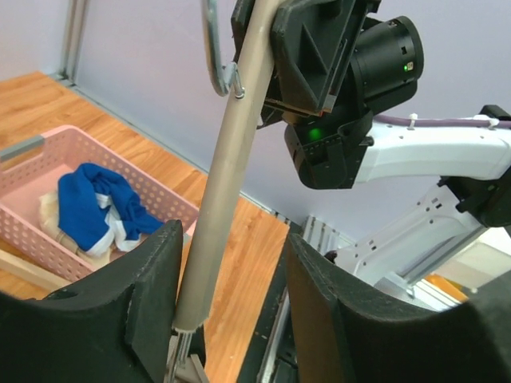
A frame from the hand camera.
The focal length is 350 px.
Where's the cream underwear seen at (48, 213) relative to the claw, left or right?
left
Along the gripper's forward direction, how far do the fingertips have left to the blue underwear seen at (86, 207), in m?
roughly 0.201 m
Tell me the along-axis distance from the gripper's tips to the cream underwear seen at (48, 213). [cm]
roughly 21.1 cm
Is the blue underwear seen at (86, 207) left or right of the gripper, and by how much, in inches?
left: 8.3 in
